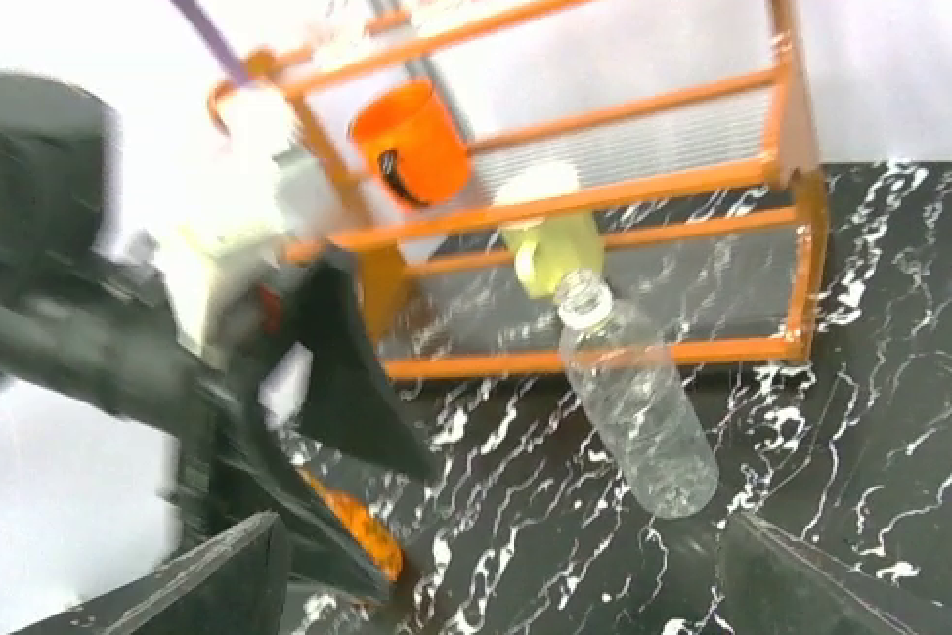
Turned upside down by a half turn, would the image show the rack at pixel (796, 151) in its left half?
yes
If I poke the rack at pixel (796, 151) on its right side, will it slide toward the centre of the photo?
yes
